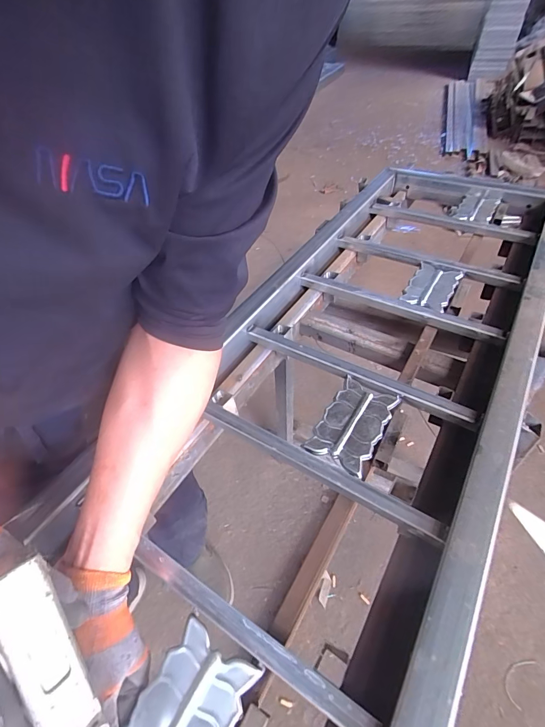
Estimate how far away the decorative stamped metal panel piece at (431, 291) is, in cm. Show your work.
Opposite edges: (399, 299), (463, 273)
True size ≈ 12.5 cm
Size in pixels = √((463 − 399)² + (299 − 273)²) = 69 px
Focal length ≈ 370 px
Distance = focal length × true size / size in pixels = 370 × 12.5 / 69 = 67.0 cm
